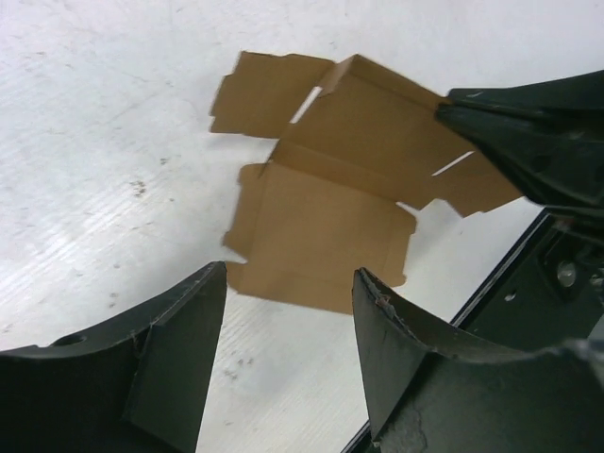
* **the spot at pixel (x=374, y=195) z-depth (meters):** 0.327
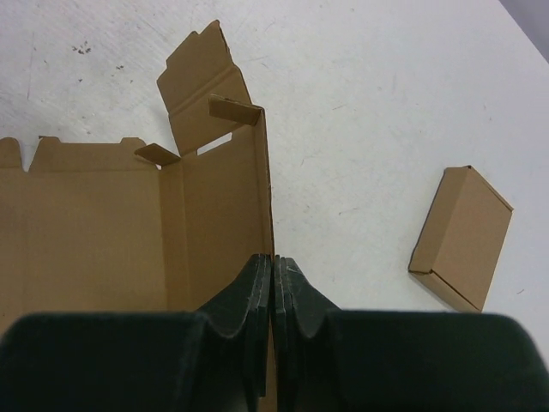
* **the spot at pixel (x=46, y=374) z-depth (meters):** 0.028
